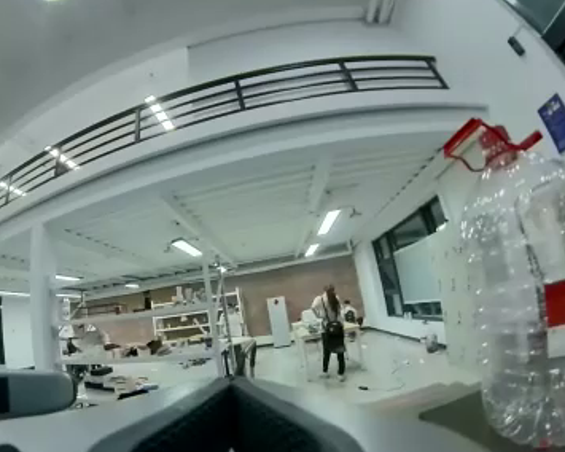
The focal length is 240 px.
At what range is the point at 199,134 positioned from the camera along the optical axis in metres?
2.123

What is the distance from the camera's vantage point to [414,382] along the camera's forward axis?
2574mm

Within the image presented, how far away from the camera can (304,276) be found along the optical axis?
21.440 ft

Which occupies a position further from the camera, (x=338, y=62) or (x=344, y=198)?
(x=344, y=198)

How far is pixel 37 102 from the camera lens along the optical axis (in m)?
2.717

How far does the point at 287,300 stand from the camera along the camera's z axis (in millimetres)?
6406

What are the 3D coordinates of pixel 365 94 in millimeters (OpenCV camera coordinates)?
(823, -1268, 2261)

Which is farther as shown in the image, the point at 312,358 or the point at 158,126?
the point at 312,358

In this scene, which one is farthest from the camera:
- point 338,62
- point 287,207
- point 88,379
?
point 287,207

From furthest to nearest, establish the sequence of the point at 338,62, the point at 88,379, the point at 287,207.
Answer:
the point at 287,207 → the point at 338,62 → the point at 88,379

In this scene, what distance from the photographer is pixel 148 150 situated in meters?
2.090

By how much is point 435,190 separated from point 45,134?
336.46 inches

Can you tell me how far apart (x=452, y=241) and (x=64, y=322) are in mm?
4684

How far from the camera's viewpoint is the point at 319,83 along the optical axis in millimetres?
2667

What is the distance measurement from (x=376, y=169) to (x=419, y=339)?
3.462 m

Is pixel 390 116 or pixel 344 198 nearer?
pixel 390 116

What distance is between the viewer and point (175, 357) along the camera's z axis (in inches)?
67.43

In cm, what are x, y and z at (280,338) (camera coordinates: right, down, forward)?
(3.6, 300.0, 607.2)

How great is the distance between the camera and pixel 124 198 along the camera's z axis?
84.35 inches

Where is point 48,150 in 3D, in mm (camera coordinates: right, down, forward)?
(-3355, -1298, 2532)

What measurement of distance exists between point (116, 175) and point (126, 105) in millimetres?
4077

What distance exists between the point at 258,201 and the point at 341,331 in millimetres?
2284

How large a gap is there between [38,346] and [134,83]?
210.59 inches
